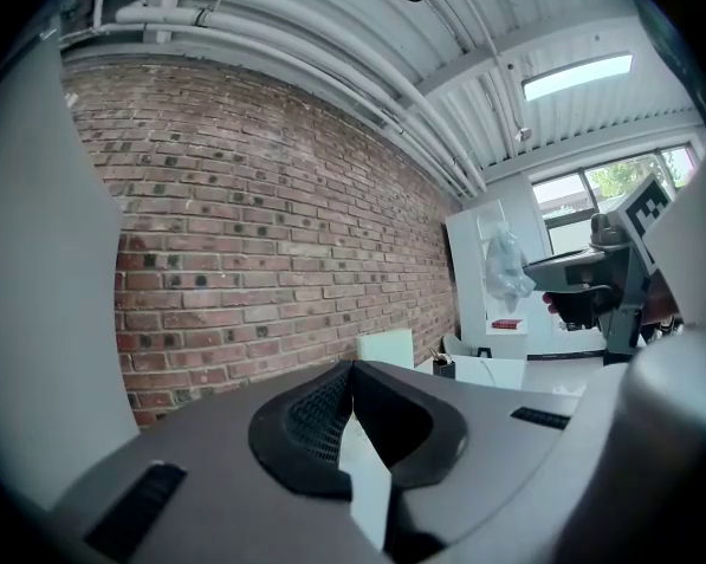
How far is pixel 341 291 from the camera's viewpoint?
0.776 meters

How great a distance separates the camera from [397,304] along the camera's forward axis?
103.8 centimetres

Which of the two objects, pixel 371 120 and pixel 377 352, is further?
pixel 371 120

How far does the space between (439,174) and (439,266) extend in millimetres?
1206

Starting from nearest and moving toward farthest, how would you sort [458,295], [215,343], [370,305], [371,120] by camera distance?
[215,343] → [370,305] → [371,120] → [458,295]

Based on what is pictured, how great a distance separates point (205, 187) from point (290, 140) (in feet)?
1.504

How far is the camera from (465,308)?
4.991 ft

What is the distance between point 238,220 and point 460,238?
1.735 m

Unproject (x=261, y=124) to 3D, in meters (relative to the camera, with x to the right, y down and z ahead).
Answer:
(-0.395, -0.695, 0.575)

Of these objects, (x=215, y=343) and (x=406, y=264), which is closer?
(x=215, y=343)

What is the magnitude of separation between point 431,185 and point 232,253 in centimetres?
200.1

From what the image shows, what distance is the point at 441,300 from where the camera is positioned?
1467 millimetres

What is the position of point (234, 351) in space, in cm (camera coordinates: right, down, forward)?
(-36.8, 22.1, 47.6)

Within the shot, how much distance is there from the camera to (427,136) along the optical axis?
3.949 feet

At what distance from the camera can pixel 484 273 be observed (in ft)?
4.567

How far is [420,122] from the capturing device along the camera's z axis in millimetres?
1265

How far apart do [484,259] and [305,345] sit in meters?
1.588

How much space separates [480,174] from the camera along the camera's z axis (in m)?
2.124

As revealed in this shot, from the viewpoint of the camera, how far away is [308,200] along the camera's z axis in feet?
2.328

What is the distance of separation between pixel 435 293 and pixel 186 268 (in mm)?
1536

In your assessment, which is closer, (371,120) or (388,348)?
(388,348)

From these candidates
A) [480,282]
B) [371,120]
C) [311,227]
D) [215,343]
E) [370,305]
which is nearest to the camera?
[215,343]

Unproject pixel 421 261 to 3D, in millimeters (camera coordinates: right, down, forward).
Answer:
(516, -150, 1297)
